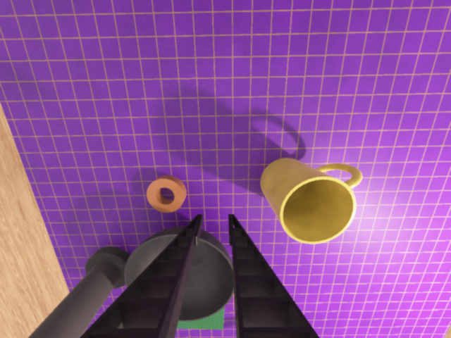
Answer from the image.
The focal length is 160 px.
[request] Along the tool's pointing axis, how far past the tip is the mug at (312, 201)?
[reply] Something like 9.3 centimetres.
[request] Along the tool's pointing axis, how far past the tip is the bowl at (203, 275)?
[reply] Something like 12.0 centimetres.
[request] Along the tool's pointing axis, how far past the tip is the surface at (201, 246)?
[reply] Something like 12.8 centimetres.
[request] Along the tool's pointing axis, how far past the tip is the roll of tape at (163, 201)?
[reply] Something like 11.8 centimetres.
